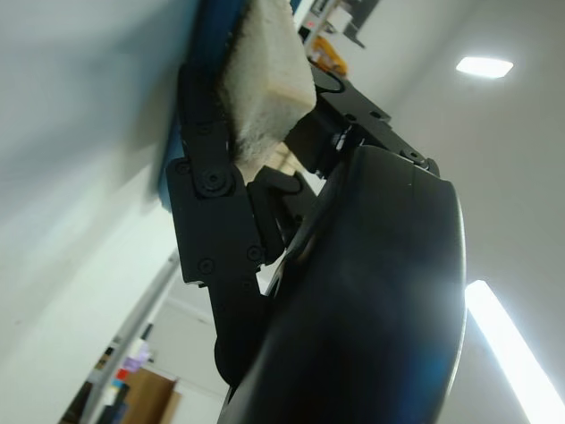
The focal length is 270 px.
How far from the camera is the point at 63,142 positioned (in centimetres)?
8.0

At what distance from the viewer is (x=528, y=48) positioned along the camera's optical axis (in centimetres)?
312.7

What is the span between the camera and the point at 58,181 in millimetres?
88

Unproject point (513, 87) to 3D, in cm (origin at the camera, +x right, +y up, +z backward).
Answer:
(265.8, 143.5, -309.2)

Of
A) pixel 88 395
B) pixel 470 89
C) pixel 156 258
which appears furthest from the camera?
pixel 470 89

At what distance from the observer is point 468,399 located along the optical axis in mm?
2135

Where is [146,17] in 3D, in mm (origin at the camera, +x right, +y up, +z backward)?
(-44, 62, -82)

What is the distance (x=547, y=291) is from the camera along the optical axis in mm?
2039

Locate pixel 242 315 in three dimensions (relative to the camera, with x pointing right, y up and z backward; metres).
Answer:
(-0.011, -0.027, -0.071)

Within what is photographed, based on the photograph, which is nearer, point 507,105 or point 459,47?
point 507,105

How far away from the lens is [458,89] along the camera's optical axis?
3763 millimetres

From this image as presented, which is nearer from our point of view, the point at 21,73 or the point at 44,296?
the point at 21,73

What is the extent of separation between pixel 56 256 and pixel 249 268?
9.9 cm

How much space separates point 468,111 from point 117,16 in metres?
4.340

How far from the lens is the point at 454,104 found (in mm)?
3709

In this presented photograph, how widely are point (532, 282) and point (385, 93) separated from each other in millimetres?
3344

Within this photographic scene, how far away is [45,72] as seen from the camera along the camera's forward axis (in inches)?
2.37

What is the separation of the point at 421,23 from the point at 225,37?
4960 millimetres

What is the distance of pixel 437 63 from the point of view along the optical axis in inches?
168.86

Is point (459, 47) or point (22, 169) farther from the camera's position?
point (459, 47)

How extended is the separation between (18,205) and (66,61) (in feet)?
0.150

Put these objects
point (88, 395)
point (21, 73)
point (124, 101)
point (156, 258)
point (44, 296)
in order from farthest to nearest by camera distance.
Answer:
1. point (88, 395)
2. point (156, 258)
3. point (44, 296)
4. point (124, 101)
5. point (21, 73)

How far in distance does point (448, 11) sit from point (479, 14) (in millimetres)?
597
